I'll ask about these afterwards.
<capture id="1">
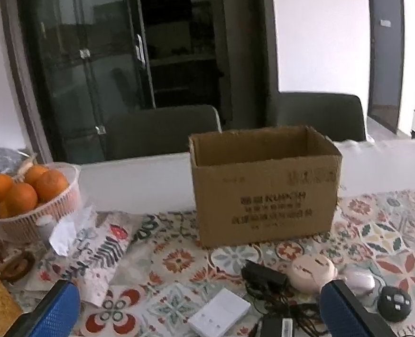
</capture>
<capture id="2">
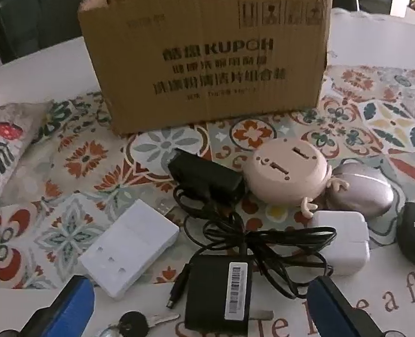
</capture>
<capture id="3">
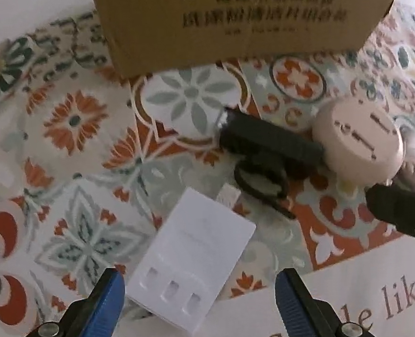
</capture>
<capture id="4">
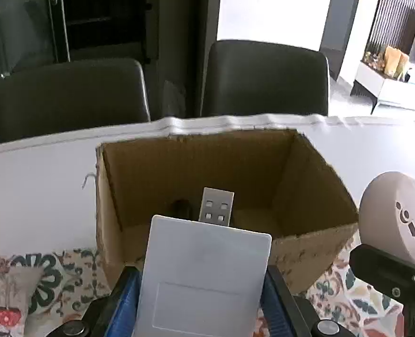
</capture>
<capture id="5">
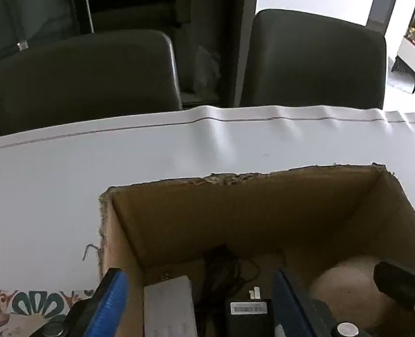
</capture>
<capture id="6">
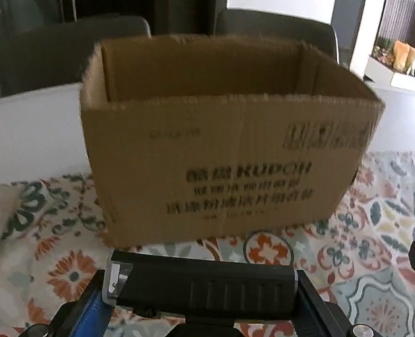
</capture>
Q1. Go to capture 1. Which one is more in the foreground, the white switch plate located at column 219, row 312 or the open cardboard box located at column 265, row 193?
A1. The white switch plate is in front.

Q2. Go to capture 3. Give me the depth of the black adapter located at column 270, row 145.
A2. I'd estimate 175 millimetres.

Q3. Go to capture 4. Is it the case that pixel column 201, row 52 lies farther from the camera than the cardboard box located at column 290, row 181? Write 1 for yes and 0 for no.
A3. 1

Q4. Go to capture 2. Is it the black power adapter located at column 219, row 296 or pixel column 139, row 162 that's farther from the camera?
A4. Pixel column 139, row 162 is further.

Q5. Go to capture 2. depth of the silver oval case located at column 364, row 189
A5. Its depth is about 215 millimetres.

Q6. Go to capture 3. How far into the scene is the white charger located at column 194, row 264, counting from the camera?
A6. Its depth is about 157 millimetres.

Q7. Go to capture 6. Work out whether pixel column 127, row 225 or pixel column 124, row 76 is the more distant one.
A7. Farther: pixel column 124, row 76

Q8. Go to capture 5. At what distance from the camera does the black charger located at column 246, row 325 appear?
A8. 237 millimetres.

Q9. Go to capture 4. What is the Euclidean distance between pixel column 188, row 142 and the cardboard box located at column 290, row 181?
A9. Estimated: 147 millimetres.

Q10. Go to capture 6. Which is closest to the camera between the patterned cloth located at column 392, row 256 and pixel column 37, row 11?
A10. The patterned cloth located at column 392, row 256 is nearer.

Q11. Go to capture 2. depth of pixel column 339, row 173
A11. Somewhere near 232 millimetres.

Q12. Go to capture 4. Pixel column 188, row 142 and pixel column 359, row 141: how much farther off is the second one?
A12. Approximately 312 millimetres.

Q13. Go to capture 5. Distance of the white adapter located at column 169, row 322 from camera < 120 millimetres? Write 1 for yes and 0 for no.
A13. 0

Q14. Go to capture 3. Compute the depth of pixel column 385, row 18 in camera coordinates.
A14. Looks like 295 millimetres.

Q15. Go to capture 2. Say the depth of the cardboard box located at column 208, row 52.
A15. It's 253 millimetres away.

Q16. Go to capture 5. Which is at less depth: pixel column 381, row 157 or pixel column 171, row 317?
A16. Pixel column 171, row 317, it seems.

